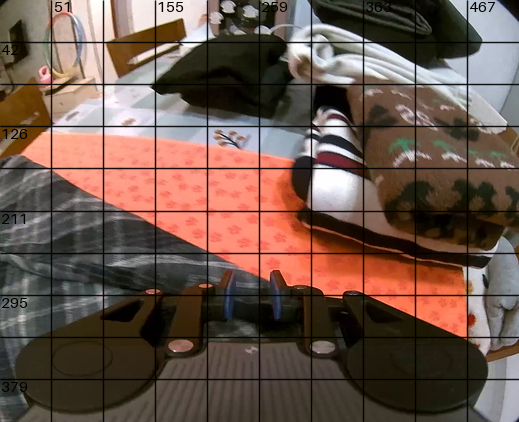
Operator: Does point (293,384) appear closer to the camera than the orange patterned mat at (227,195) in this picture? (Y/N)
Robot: Y.
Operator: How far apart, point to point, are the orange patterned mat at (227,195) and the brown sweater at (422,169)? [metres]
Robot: 0.198 metres.
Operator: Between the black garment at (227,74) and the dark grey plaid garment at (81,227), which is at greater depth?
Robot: The black garment.
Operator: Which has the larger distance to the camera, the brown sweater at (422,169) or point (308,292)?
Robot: The brown sweater at (422,169).
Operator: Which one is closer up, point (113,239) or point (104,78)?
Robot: Point (113,239).
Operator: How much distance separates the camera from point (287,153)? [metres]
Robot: 0.321 metres.
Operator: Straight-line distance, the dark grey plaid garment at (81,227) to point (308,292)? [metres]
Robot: 0.229 metres.
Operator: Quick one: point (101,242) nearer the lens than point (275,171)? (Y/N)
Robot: Y.
